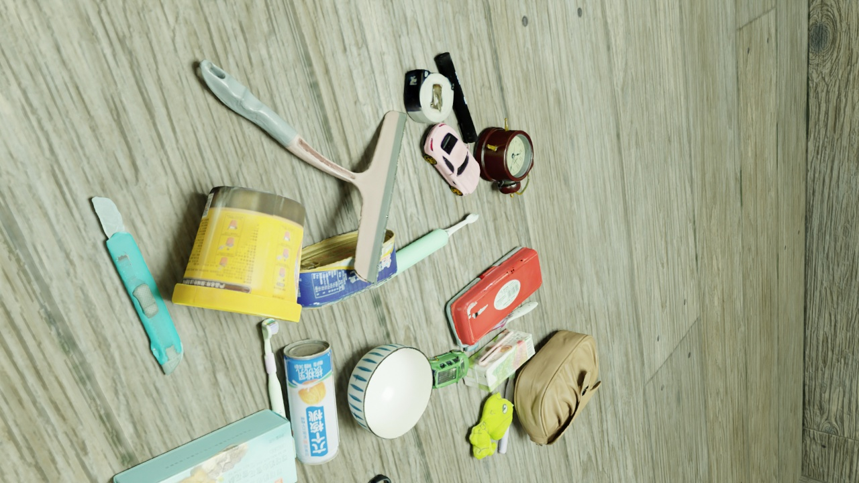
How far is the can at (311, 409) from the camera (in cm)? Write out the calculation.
Edge pixels: (306, 339), (318, 464)
Actual size across the view ≈ 14.5 cm
Size in pixels = sqrt((318 - 306)^2 + (464 - 339)^2) = 126 px
Focal length ≈ 620 px
Distance from the camera = focal length * actual size / size in pixels = 620 * 14.5 / 126 = 71.3 cm
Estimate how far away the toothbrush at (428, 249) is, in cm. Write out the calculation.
Edge pixels: (396, 264), (477, 214)
Actual size across the view ≈ 13.0 cm
Size in pixels = sqrt((477 - 396)^2 + (264 - 214)^2) = 95 px
Distance from the camera = focal length * actual size / size in pixels = 620 * 13.0 / 95 = 84.8 cm
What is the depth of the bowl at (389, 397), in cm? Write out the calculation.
Edge pixels: (390, 343), (390, 439)
Actual size across the view ≈ 12.1 cm
Size in pixels = 439 - 343 = 96 px
Distance from the camera = focal length * actual size / size in pixels = 620 * 12.1 / 96 = 78.1 cm
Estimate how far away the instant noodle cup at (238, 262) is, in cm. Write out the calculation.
Edge pixels: (174, 288), (301, 306)
Actual size across the view ≈ 12.5 cm
Size in pixels = sqrt((301 - 174)^2 + (306 - 288)^2) = 128 px
Distance from the camera = focal length * actual size / size in pixels = 620 * 12.5 / 128 = 60.5 cm
